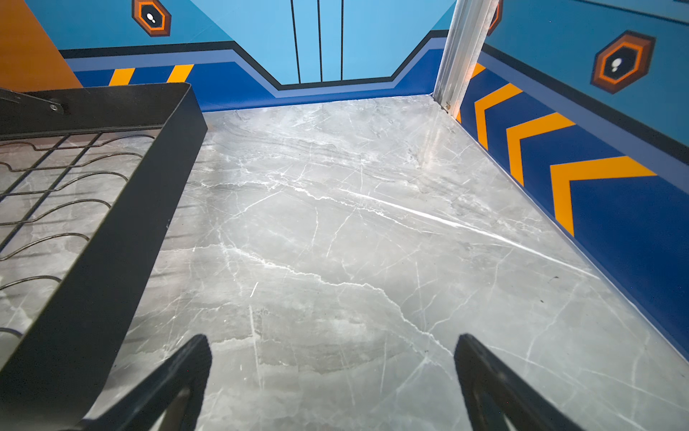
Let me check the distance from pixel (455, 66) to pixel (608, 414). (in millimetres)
434 millimeters
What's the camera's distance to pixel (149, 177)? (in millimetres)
184 millimeters
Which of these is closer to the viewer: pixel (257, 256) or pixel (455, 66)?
Pixel (257, 256)
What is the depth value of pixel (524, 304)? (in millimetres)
183 millimeters
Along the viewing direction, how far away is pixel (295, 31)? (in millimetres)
363 millimeters
